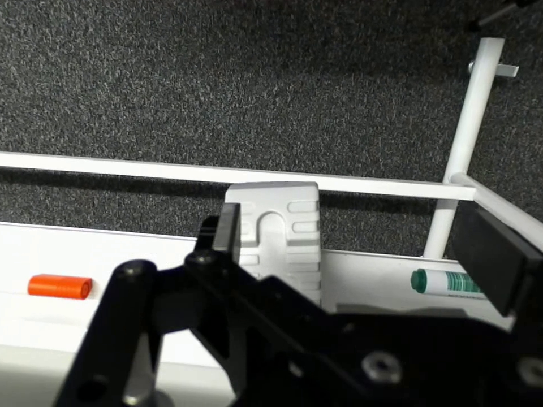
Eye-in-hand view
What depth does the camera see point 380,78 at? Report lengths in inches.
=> 34.2 inches.
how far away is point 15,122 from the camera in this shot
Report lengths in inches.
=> 36.6 inches.
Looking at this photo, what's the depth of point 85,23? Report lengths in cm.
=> 84.8 centimetres.
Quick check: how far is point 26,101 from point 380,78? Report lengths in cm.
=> 83.8 centimetres.
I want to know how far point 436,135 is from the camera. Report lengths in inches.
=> 35.7 inches.
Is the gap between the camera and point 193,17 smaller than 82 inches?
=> Yes.
